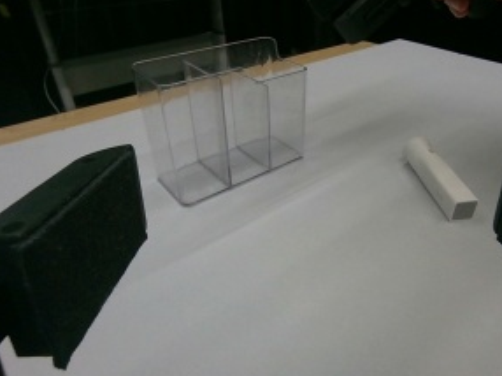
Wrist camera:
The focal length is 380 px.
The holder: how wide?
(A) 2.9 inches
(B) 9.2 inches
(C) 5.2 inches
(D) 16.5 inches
C
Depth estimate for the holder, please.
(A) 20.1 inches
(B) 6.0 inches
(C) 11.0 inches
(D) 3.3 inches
C
